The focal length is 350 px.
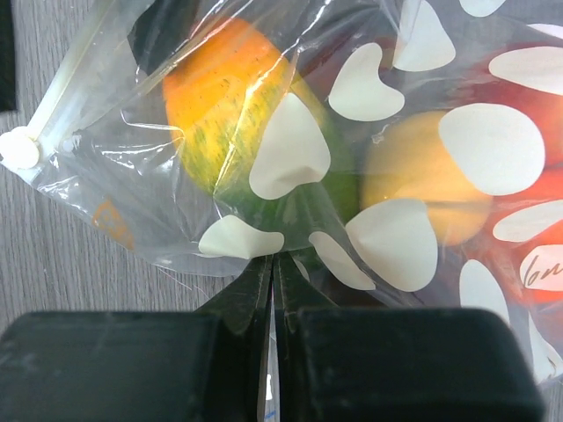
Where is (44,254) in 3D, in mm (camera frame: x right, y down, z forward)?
(-128, 22, 189)

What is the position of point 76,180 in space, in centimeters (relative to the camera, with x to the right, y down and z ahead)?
(-10.7, -1.8, 18.3)

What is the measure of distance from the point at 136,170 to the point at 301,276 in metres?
0.11

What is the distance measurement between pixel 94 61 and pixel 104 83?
0.50 inches

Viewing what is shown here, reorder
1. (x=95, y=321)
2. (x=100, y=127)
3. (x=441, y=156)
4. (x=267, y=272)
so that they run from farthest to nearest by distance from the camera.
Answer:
1. (x=100, y=127)
2. (x=441, y=156)
3. (x=267, y=272)
4. (x=95, y=321)

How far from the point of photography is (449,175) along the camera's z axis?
0.15m

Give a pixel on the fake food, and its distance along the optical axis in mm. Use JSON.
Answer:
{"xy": [238, 113], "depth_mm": 147}

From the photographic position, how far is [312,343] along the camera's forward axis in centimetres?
3.9

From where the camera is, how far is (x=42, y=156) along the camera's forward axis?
181 millimetres

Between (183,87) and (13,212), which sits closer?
(183,87)

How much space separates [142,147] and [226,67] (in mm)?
57

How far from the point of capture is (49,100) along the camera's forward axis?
0.591 ft

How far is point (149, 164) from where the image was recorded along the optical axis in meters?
0.17

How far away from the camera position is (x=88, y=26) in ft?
0.57

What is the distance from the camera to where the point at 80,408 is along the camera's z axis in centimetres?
3.0

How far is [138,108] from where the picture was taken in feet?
0.57

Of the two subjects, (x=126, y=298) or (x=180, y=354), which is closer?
(x=180, y=354)

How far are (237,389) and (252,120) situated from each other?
0.359 ft
